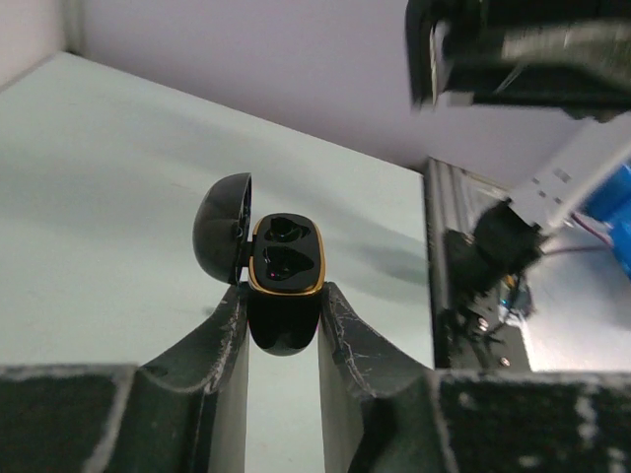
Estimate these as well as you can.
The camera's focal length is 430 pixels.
Operator: camera to the point at (474, 37) distance pls
Robot: ~9.4 centimetres
Operator: Determine whether the black charging case @ (287, 258) is positioned farther from the camera than the point at (37, 212).
Robot: no
Operator: The point at (209, 384) vs the point at (515, 154): is the first one nearer the camera?
Robot: yes
Operator: Is the point at (101, 212) located more distant from the camera compared to the point at (17, 100)?
Robot: no
